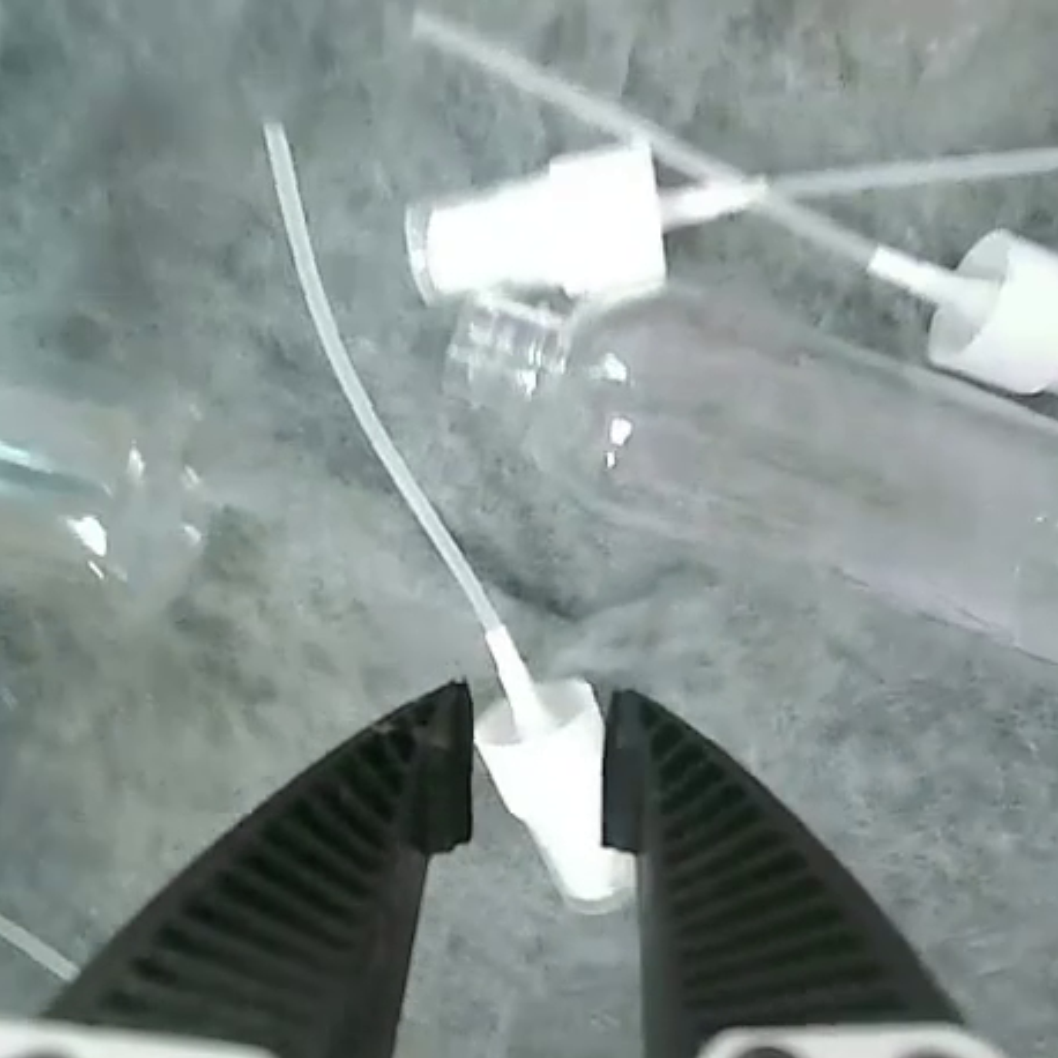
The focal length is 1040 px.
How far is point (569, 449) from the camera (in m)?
0.191
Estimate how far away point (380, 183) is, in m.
0.183
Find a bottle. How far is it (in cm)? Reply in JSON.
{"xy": [698, 416], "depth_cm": 18.9}
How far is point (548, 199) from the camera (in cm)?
17.1
